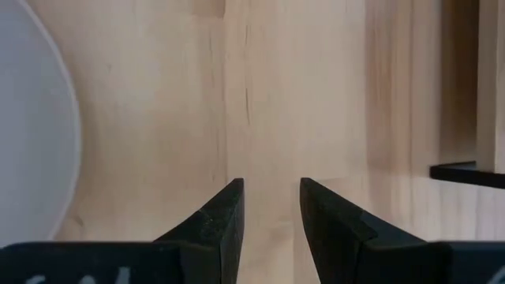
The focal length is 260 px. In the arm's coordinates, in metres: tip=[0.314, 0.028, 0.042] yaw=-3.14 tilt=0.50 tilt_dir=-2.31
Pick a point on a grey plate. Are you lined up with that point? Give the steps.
Grey plate: at (32, 135)
Where the gripper would land: (237, 173)
Gap right in the image ≈ -0.106 m
Gap up in the image ≈ 0.022 m
Image right, in the arm's axes = (cos(yaw), sin(yaw)) = (cos(-3.14), sin(-3.14)) = (-1.000, -0.002)
Image up, in the arm's axes = (-sin(yaw), cos(yaw)) = (0.002, -1.000)
Move = gap right * image right + gap up * image up = -0.106 * (-1.000, -0.002) + 0.022 * (0.002, -1.000) = (0.106, -0.022) m
Target = tip + move = (0.314, 0.028) + (0.106, -0.022) = (0.420, 0.006) m
Distance to move = sqrt(0.106^2 + (-0.022)^2) = 0.108 m
Lined up (within 0.02 m)? 0.108 >= 0.02, so no
